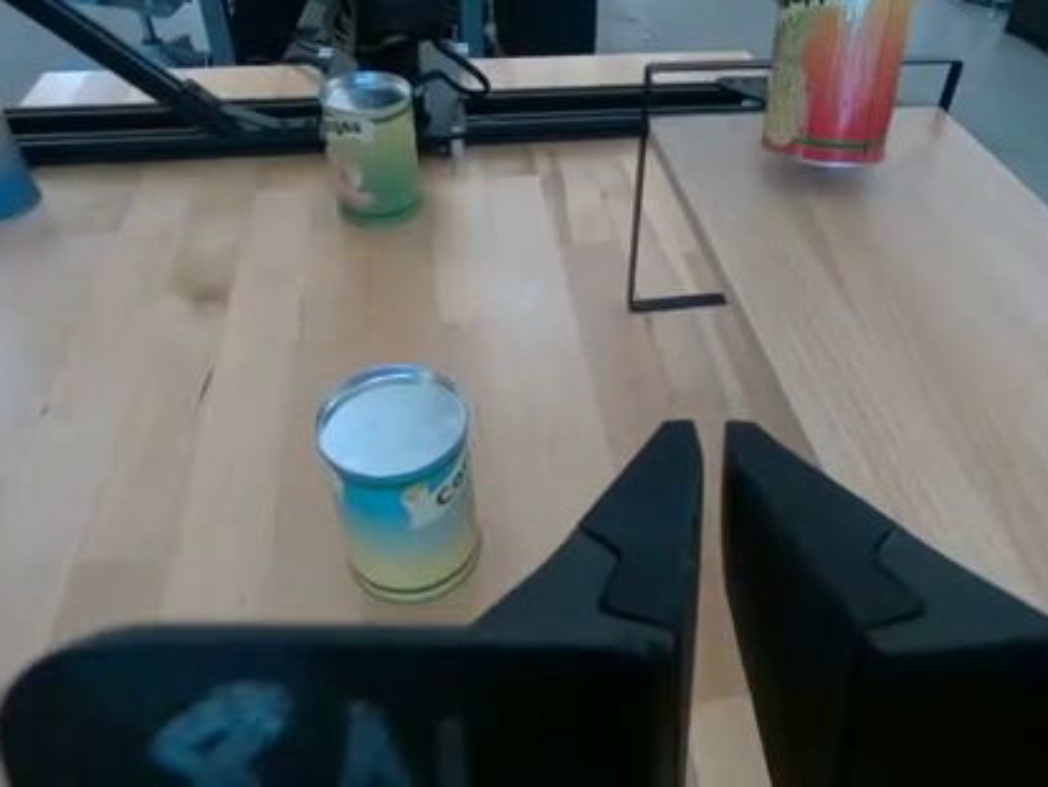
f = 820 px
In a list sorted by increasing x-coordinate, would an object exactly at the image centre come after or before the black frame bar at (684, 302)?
before
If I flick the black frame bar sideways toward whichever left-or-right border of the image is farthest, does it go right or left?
left
